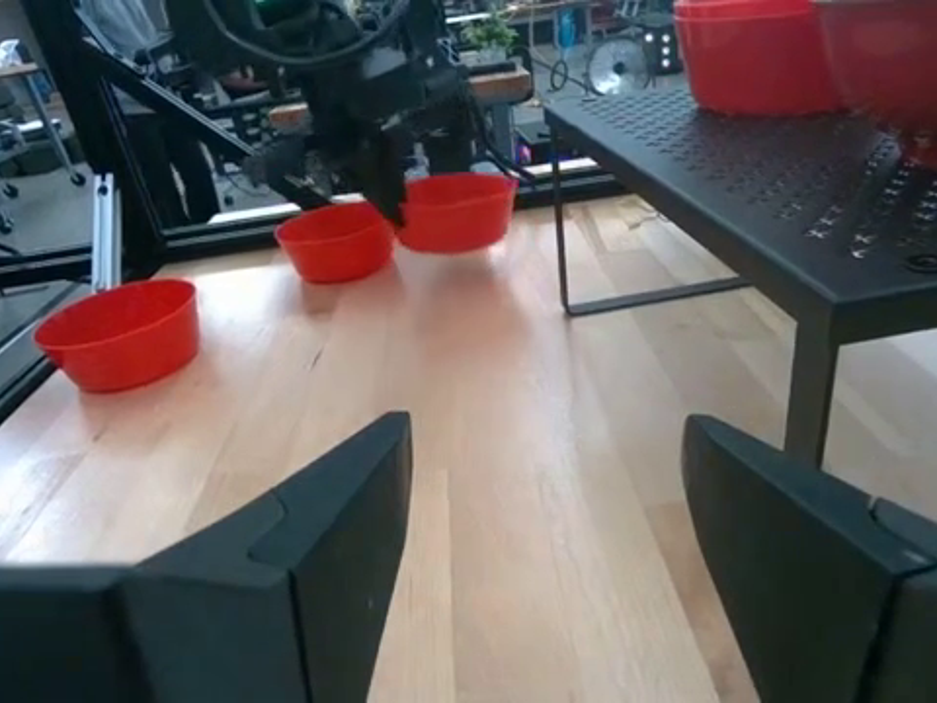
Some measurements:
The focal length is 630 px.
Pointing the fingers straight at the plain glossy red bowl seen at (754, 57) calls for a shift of 117 mm to the right and 82 mm up.
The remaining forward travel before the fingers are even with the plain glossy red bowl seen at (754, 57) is 233 mm.
